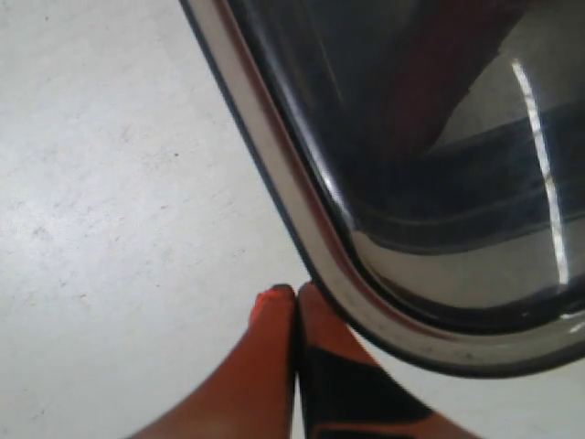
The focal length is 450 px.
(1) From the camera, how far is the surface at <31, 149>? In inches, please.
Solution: 7.5
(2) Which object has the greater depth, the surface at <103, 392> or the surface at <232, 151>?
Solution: surface at <103, 392>
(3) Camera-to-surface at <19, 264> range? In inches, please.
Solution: 8.0
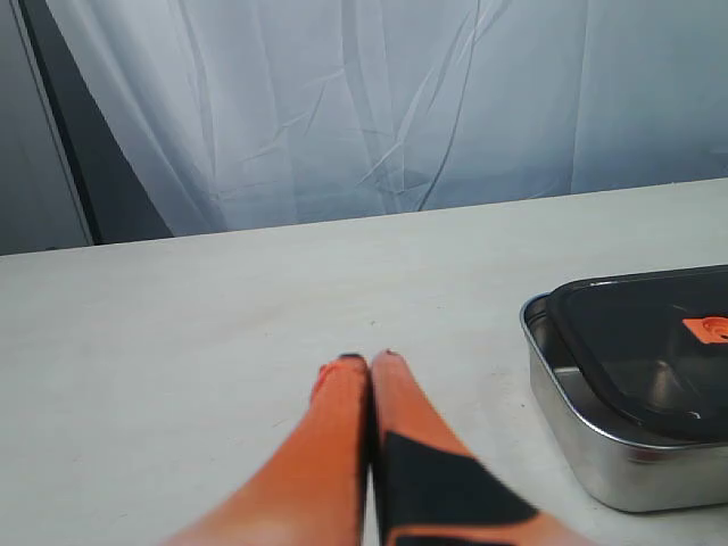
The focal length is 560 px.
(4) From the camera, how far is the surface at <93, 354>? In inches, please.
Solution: 19.4
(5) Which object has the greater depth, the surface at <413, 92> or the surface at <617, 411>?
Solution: surface at <413, 92>
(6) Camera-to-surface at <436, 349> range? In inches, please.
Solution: 18.3
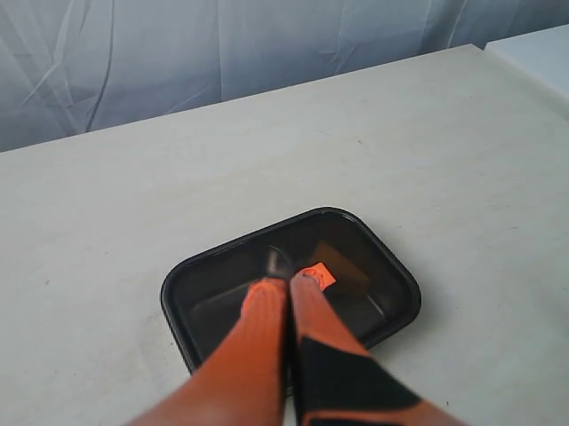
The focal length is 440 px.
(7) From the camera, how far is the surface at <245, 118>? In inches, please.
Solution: 27.7
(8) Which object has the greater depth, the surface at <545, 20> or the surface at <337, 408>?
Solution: surface at <545, 20>
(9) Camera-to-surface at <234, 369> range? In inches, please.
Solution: 2.9
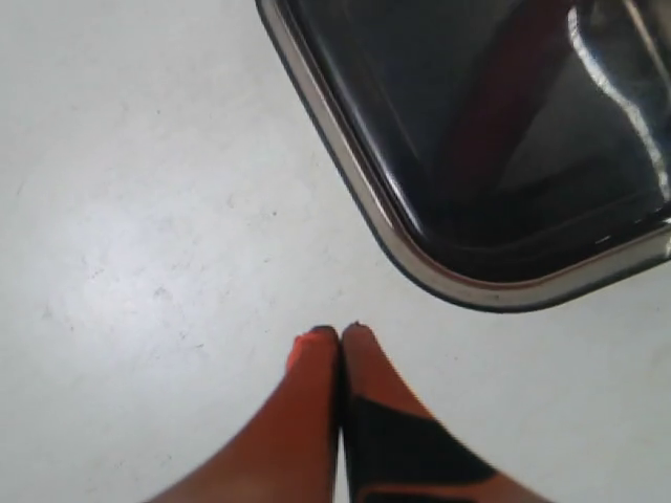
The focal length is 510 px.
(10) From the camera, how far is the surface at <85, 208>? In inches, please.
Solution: 10.0
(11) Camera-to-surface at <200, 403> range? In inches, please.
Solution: 10.5
